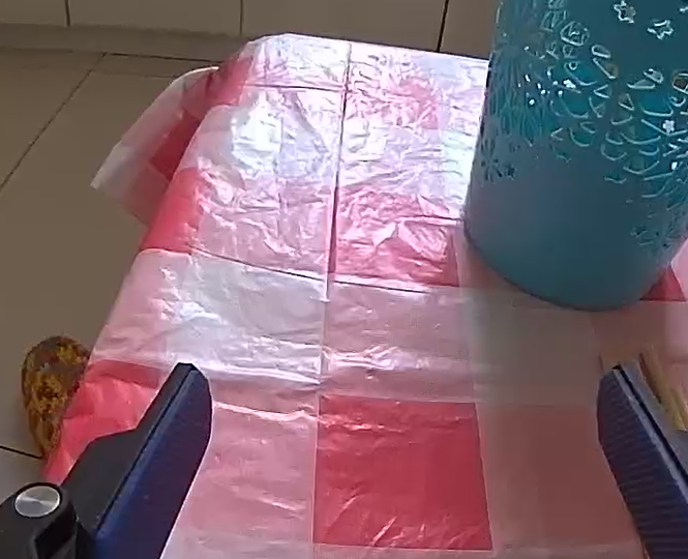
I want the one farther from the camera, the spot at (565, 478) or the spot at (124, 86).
the spot at (124, 86)

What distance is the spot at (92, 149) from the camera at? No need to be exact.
0.99 m

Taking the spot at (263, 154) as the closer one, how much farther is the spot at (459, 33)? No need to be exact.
0.78 m

